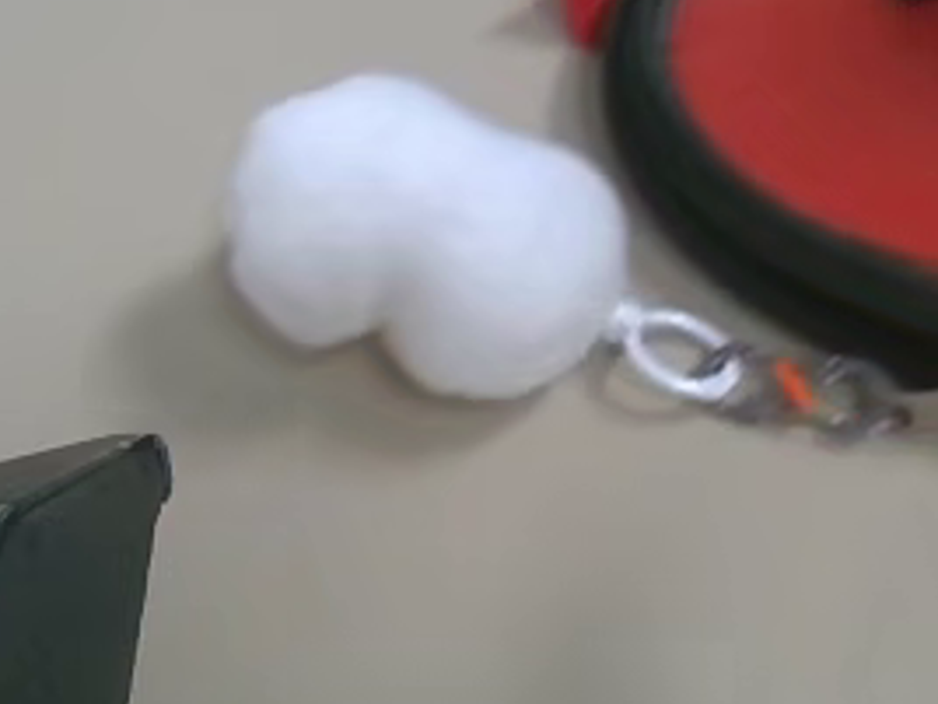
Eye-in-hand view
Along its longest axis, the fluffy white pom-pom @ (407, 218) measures 6.4 cm.
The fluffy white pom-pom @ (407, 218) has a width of 4.0 cm.
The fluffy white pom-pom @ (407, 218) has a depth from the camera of 21.2 cm.
